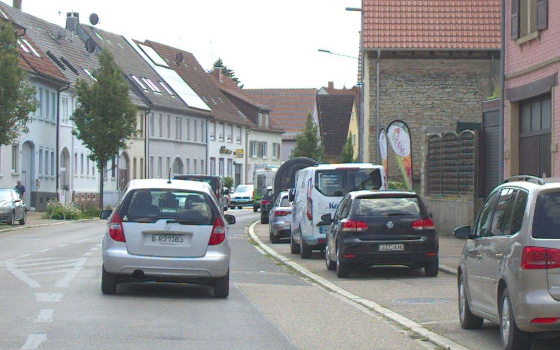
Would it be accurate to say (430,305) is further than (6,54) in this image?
No

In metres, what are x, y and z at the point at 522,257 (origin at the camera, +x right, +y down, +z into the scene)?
(2.26, 0.77, 16.19)

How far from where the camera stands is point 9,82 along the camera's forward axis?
61.8m

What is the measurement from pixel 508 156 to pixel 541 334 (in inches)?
1135

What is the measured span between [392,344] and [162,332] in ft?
7.61

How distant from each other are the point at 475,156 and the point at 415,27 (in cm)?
2453

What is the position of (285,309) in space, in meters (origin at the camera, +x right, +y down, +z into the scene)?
(0.06, 1.63, 21.07)

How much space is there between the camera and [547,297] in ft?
50.8

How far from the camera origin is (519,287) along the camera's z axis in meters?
16.5

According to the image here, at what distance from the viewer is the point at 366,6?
65.5 metres

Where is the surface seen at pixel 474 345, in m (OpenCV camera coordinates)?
(1.88, 1.64, 16.76)

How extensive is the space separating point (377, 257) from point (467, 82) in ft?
137

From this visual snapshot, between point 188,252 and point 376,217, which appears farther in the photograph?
point 376,217

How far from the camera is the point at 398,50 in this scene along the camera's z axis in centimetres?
7059

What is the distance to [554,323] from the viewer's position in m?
15.4

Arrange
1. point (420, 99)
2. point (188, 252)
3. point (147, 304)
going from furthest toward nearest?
point (420, 99) > point (188, 252) > point (147, 304)

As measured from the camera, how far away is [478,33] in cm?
7049

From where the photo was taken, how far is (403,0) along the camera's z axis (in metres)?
71.7

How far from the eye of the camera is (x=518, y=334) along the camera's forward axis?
1606 centimetres

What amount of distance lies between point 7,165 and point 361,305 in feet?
181

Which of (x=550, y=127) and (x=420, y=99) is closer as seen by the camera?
(x=550, y=127)

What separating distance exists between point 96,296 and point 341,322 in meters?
4.20

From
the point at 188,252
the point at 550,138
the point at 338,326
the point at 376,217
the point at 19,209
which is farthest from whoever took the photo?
the point at 19,209
